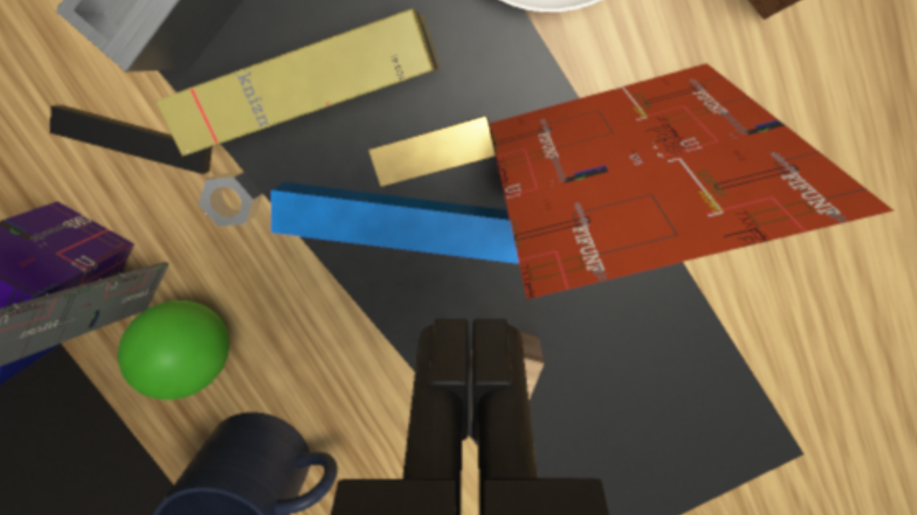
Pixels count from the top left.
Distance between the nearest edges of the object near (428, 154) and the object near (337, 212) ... 0.6 centimeters
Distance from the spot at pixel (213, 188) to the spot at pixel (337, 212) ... 8.4 centimeters
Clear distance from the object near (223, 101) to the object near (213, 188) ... 2.2 centimeters
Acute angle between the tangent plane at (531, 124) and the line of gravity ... 18°
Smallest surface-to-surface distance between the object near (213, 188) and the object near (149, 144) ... 0.6 centimeters
